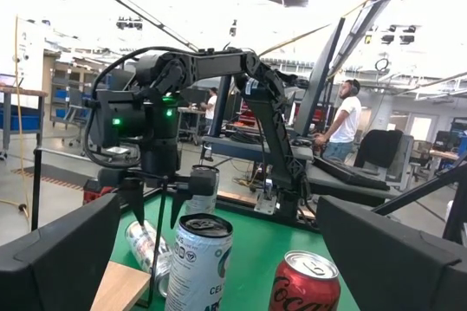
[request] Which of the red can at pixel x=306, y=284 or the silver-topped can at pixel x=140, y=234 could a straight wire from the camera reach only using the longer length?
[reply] the silver-topped can
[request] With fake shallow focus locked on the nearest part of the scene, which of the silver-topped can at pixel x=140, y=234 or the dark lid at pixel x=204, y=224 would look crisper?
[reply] the dark lid
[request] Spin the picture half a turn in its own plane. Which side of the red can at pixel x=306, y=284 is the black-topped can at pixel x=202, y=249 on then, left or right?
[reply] right
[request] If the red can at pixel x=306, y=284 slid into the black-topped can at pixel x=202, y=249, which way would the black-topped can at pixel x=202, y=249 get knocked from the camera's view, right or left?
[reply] left
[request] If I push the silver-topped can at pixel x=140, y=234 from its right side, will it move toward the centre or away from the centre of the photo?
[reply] away from the centre
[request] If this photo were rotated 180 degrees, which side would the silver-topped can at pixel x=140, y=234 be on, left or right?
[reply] right
